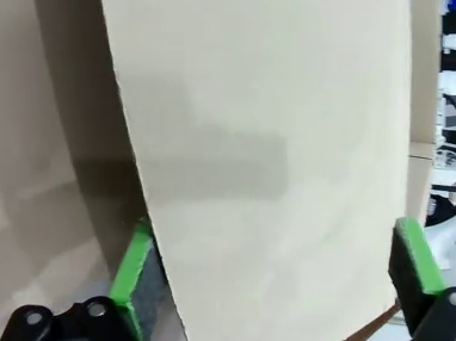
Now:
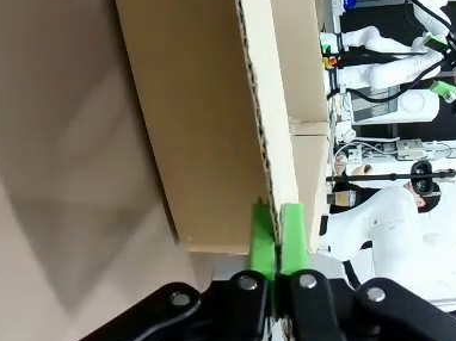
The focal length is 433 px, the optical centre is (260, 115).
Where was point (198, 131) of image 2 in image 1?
hidden
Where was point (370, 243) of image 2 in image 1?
[449, 265]
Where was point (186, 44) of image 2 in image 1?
hidden
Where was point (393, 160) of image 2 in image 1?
out of view
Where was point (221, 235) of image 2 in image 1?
hidden
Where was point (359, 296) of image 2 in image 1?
on the gripper
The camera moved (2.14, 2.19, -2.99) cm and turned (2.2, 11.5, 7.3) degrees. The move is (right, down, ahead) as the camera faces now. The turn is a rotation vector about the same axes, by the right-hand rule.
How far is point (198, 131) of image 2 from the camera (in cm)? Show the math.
Same point in image 1: hidden, so can't triangulate
Depth by eye ≈ 24.2 cm
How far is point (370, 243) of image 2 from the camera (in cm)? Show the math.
Same point in image 1: (449, 265)
Lens distortion: too large to triangulate
Depth by eye ≈ 92.3 cm
